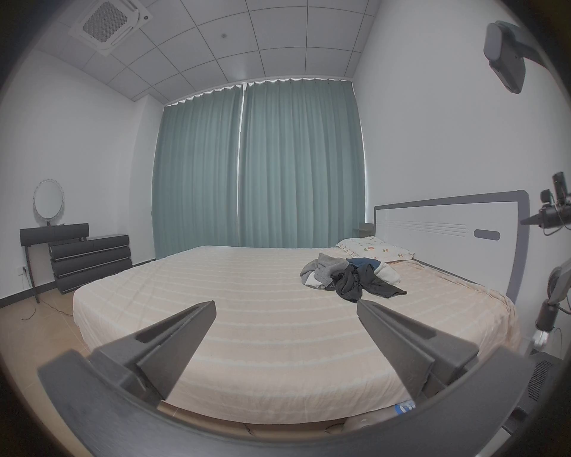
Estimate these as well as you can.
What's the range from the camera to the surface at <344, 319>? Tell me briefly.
The depth of the surface at <344, 319> is 44.7 cm.
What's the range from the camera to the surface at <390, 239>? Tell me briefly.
The depth of the surface at <390, 239> is 125.0 cm.
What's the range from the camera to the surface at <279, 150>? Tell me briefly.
The depth of the surface at <279, 150> is 190.3 cm.
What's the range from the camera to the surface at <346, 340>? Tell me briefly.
The depth of the surface at <346, 340> is 34.9 cm.
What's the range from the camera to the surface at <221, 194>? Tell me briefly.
The depth of the surface at <221, 194> is 199.8 cm.
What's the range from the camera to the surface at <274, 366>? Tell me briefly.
The depth of the surface at <274, 366> is 27.8 cm.
